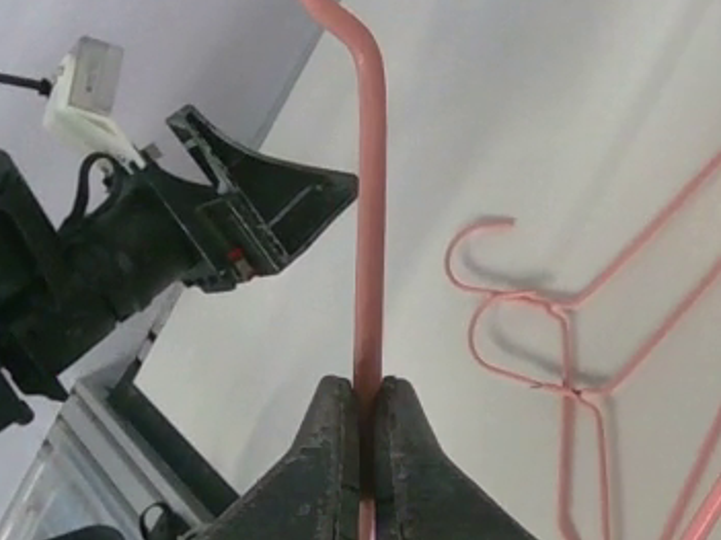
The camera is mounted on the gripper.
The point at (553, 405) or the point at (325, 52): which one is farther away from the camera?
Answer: the point at (325, 52)
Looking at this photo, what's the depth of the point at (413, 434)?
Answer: ~4.4 inches
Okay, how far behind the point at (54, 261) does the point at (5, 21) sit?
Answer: ~10.8 inches
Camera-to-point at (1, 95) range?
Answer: ~29.1 inches
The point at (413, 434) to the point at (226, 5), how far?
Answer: ~30.6 inches
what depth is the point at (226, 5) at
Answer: ~32.7 inches
